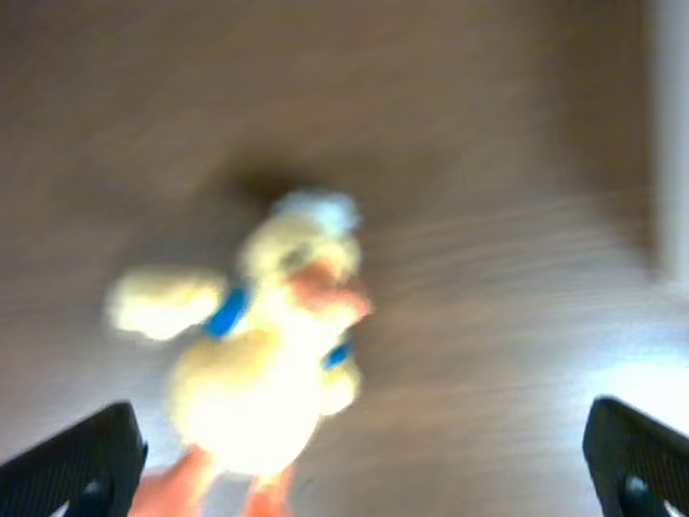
(1) is the surface at (x=329, y=239) further away than 40 cm from cam
Answer yes or no.
Solution: No.
(2) Distance of the surface at (x=329, y=239) relative to the surface at (x=683, y=333)? Answer in a sentence.
Solution: The Euclidean distance from the surface at (x=683, y=333) to the surface at (x=329, y=239) measures 19.6 cm.
(3) What's the depth of the surface at (x=530, y=308) in this frame? Answer in a sentence.
Solution: In camera coordinates, the surface at (x=530, y=308) has a depth of 23.7 cm.
